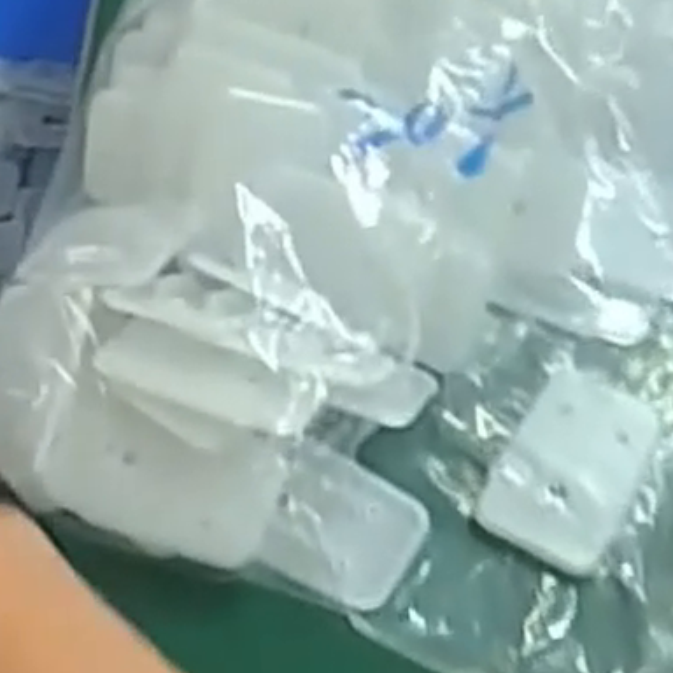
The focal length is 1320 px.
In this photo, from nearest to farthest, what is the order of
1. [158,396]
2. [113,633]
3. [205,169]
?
[113,633] → [158,396] → [205,169]

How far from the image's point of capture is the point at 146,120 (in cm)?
45.7

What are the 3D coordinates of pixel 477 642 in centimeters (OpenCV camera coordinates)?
(4.3, 9.3, 40.0)

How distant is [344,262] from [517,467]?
8.9 cm

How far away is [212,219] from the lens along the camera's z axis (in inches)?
16.99

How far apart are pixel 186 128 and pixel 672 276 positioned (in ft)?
0.583

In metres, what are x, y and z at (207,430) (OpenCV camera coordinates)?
(-0.039, 0.028, 0.399)

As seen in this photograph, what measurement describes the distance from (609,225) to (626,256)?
0.043ft

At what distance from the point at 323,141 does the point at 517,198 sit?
0.081 metres

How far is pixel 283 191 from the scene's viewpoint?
1.430 ft

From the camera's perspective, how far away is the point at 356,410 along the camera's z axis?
0.414m

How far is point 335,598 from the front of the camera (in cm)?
40.1

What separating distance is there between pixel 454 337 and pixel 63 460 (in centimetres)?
13.6

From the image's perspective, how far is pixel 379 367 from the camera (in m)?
0.413

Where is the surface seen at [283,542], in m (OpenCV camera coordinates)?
(-0.016, 0.063, 0.406)

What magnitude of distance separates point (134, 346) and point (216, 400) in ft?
0.106

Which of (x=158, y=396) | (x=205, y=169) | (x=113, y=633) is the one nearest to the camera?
(x=113, y=633)

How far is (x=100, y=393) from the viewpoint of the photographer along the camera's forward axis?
40.5 centimetres

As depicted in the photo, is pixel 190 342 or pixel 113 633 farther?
pixel 190 342

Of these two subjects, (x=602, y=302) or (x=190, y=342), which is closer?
(x=190, y=342)

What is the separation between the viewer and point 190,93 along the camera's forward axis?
1.466 ft

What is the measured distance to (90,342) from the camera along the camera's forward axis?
410 mm

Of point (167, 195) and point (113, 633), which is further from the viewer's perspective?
point (167, 195)
